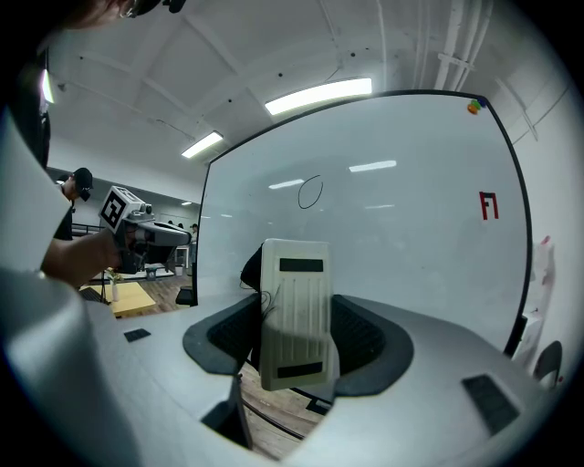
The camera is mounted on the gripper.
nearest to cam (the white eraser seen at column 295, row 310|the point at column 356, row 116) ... the white eraser seen at column 295, row 310
